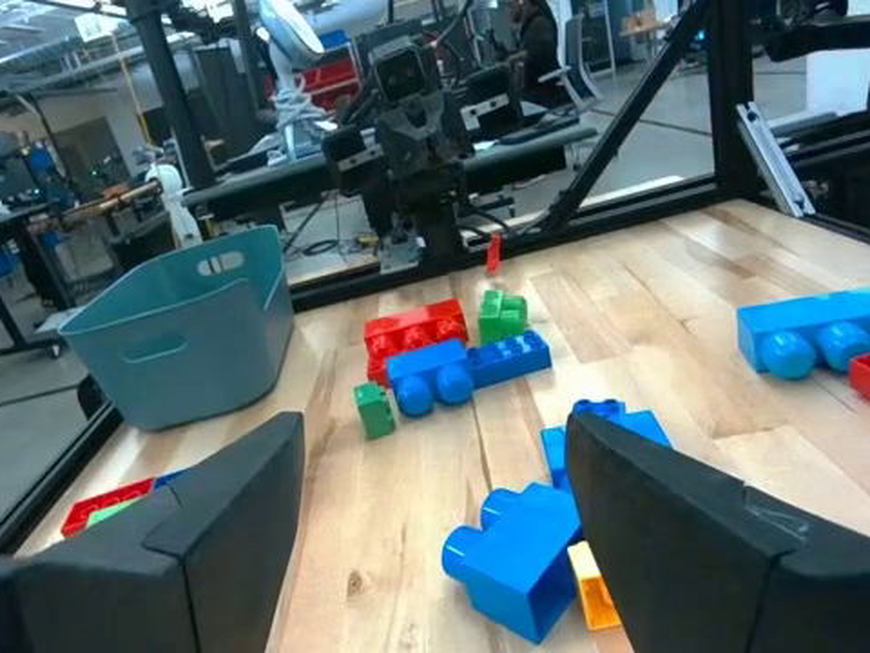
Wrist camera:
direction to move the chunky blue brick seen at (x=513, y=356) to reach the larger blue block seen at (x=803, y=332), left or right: right
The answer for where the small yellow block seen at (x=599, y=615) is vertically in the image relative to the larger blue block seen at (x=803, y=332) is down.
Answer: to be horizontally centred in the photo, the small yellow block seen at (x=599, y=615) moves left.
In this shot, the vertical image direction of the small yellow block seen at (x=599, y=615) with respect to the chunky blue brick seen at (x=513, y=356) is down.
